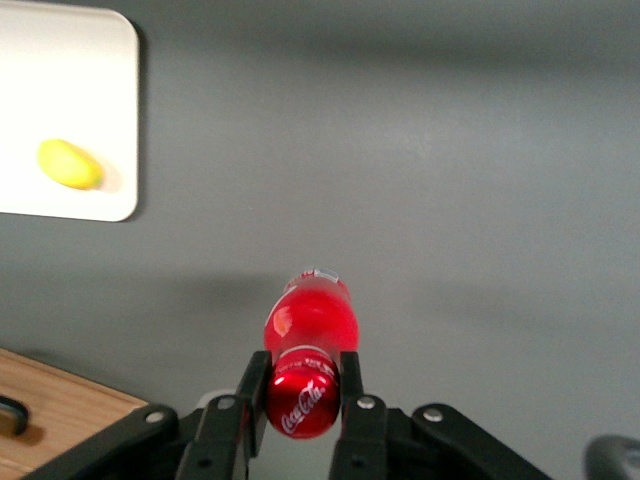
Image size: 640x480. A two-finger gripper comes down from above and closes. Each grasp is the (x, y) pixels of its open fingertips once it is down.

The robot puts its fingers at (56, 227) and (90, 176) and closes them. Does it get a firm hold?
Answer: No

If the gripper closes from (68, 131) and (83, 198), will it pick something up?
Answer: Yes

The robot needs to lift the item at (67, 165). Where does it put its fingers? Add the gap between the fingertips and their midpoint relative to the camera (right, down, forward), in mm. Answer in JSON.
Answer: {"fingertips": [[57, 191], [95, 141]], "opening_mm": 87, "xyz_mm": [-328, -98, 506]}

